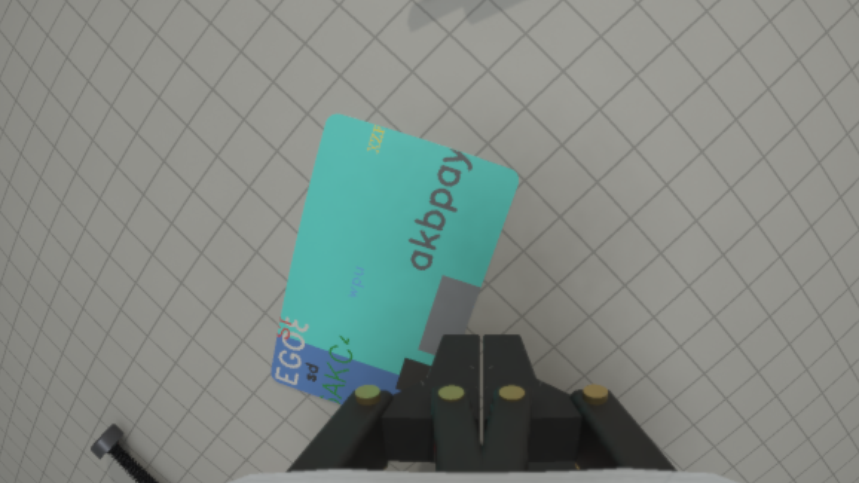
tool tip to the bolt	15.2 cm
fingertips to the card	4.2 cm
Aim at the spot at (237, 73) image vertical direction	up
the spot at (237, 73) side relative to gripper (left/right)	left
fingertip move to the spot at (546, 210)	right by 1.7 cm / up by 2.7 cm / forward by 3.0 cm
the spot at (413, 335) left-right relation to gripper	left
